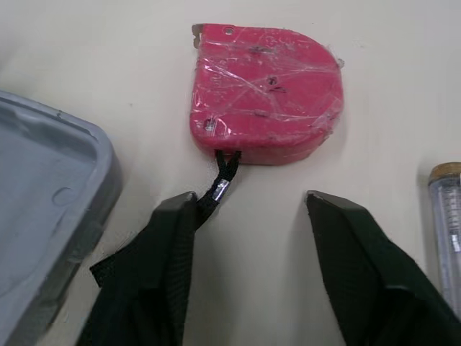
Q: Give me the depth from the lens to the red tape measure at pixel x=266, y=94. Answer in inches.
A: 4.1 in
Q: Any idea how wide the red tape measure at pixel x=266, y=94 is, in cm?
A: 5.6 cm
